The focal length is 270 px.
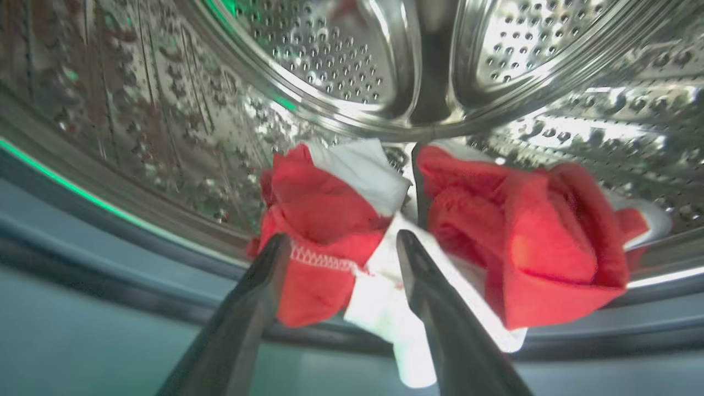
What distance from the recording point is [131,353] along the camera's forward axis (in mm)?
95

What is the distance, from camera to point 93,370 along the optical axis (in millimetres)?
85

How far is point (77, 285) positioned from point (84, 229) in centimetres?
2.3

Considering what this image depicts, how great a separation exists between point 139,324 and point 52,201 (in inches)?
2.28

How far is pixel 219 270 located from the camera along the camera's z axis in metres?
0.139

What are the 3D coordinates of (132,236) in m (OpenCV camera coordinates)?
(-0.098, 0.021, 0.117)

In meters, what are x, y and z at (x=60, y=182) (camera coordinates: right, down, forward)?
(-0.117, -0.003, 0.102)

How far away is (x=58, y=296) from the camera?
0.280 ft

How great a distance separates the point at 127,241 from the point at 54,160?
4.5cm

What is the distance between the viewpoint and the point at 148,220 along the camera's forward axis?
127 millimetres

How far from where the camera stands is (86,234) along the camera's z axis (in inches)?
4.02

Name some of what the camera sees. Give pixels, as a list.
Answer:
- clothes (517, 241)
- drum (341, 61)

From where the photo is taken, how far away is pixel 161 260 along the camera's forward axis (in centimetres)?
12.2

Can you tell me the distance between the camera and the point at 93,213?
108 mm
